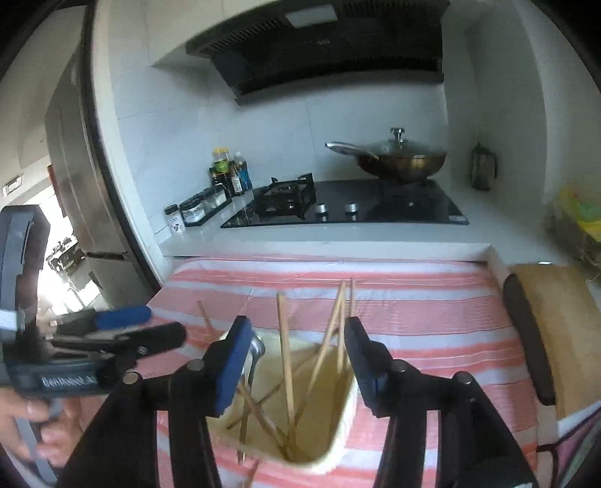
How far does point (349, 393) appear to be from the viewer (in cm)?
17.6

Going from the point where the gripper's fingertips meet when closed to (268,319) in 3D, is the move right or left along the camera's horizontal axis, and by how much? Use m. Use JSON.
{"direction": "left", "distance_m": 0.056}

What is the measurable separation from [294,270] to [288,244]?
0.229 ft

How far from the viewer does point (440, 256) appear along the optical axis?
456mm

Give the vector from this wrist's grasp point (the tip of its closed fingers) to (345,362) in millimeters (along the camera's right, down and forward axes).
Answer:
(46, 64, 77)

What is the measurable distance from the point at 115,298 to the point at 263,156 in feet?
4.371

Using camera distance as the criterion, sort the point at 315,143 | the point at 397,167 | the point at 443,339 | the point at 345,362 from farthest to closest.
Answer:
the point at 315,143 > the point at 397,167 > the point at 443,339 > the point at 345,362

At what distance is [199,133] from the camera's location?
0.893 m

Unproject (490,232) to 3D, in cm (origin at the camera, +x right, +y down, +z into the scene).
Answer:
(49.6, -6.9, 43.3)

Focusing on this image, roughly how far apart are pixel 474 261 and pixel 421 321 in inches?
9.58

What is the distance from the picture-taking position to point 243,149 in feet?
3.435

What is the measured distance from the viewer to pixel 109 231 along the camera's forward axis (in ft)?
2.435

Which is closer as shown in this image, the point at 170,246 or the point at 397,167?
the point at 397,167

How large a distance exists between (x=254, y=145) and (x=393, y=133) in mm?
684

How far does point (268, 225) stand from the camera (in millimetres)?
675

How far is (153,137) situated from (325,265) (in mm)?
783

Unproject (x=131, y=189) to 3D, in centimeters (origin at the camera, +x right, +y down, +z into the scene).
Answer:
(-56.2, -23.6, 60.9)

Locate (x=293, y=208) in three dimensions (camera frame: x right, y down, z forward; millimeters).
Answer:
(-13, -169, 754)

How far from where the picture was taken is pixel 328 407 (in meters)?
0.201

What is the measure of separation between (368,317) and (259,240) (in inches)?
13.71

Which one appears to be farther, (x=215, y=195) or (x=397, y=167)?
(x=215, y=195)

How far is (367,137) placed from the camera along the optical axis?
0.863 meters

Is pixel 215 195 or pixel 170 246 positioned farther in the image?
pixel 215 195

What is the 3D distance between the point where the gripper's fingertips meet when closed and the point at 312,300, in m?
0.332

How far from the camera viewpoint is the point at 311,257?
543mm

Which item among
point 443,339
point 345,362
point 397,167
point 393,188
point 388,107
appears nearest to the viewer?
point 345,362

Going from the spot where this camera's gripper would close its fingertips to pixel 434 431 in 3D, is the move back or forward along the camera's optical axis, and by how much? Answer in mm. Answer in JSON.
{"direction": "forward", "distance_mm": 63}
